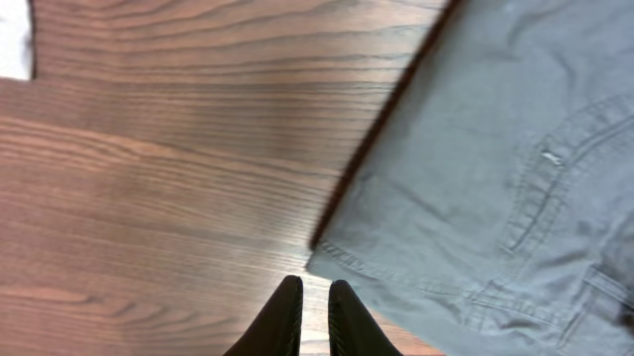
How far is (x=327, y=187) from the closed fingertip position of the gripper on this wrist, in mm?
164

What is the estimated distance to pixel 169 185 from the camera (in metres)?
0.260

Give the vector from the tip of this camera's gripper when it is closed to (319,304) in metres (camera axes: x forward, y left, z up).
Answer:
(0.201, -0.002, -0.082)

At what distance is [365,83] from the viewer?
228mm

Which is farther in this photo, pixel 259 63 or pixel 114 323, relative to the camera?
pixel 114 323

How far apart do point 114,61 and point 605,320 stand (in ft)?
1.511

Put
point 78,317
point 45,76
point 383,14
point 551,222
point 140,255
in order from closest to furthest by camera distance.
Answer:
1. point 383,14
2. point 45,76
3. point 551,222
4. point 140,255
5. point 78,317

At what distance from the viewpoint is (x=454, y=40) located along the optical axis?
217 mm

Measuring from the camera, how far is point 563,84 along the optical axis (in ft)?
0.735

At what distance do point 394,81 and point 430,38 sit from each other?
3.6 cm

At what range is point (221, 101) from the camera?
0.775 ft

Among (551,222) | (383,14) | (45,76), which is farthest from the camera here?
(551,222)

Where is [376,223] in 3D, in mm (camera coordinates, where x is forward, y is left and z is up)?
(264, -48, -37)

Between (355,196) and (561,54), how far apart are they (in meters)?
0.174

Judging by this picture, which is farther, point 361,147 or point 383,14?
point 361,147

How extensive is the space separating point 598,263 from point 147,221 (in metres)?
0.384

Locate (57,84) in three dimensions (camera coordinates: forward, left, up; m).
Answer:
(0.235, 0.193, 0.070)

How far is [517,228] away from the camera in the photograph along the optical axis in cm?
26.0

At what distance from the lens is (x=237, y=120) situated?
24.0cm

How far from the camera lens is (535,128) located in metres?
0.235

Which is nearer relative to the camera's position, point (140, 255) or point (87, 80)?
point (87, 80)

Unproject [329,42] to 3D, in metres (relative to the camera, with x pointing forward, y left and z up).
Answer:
(0.220, -0.007, 0.094)

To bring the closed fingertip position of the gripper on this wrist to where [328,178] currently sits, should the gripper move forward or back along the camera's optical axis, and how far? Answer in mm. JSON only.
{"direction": "forward", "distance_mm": 159}

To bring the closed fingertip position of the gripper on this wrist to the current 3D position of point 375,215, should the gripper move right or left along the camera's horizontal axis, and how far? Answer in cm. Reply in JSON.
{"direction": "right", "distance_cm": 4.7}

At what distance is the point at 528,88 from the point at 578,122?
0.155 ft

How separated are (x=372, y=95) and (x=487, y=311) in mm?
216

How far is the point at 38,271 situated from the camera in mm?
294
